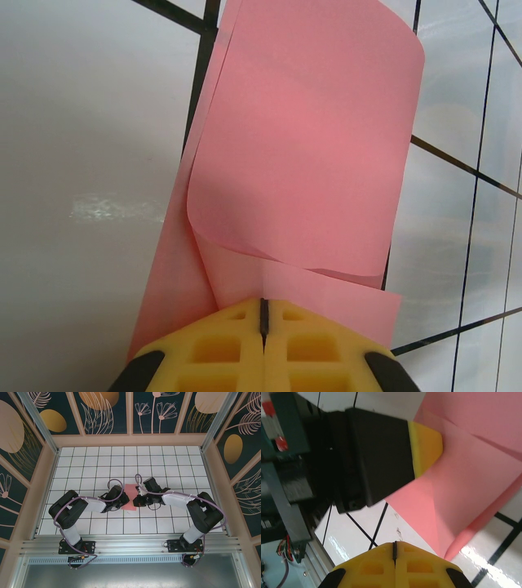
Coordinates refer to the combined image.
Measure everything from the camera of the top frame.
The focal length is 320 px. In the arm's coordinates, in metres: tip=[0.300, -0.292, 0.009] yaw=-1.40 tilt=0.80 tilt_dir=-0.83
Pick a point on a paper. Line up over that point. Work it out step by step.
Paper: pixel (302, 147)
Where the gripper would land: (257, 312)
Gap right in the image ~ 0.019 m
Gap up in the image ~ 0.050 m
Image right, in the arm's axes = (cos(yaw), sin(yaw)) = (cos(-1.40), sin(-1.40)) = (0.170, -0.985)
Image up, in the arm's axes = (-sin(yaw), cos(yaw)) = (0.985, 0.170)
Move = gap right * image right + gap up * image up = 0.019 * (0.170, -0.985) + 0.050 * (0.985, 0.170) = (0.052, -0.010) m
Target = tip + move = (0.300, -0.292) + (0.052, -0.010) = (0.352, -0.302) m
Distance to move = sqrt(0.052**2 + (-0.010)**2) = 0.053 m
Lined up already (within 0.02 m)? 0.053 >= 0.02, so no
